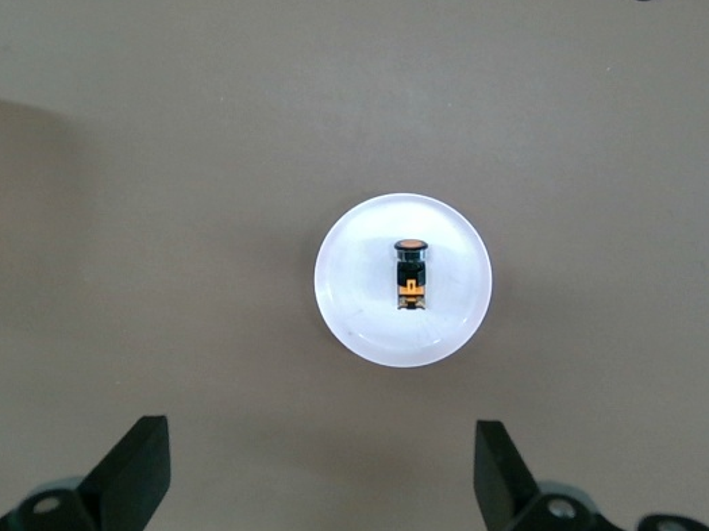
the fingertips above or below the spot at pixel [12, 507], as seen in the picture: above
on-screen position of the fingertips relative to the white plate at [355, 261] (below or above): below
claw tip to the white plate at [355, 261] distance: 40.3 cm
